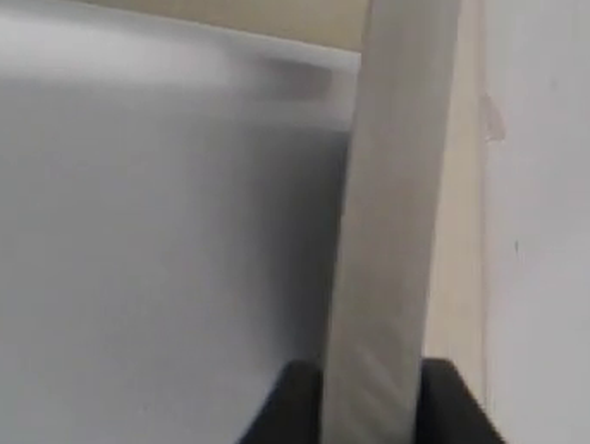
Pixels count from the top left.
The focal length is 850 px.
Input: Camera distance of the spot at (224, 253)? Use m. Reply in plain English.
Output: The z-distance from the camera to the spot at (224, 253) is 0.265 m.
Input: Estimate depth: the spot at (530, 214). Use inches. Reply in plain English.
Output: The range from the camera to the spot at (530, 214) is 14.7 in.
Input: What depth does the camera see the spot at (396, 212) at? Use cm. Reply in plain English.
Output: From the lens, the spot at (396, 212) is about 9.7 cm away.
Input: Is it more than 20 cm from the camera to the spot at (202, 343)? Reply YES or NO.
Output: YES
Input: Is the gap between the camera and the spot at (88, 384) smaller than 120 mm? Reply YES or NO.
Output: NO
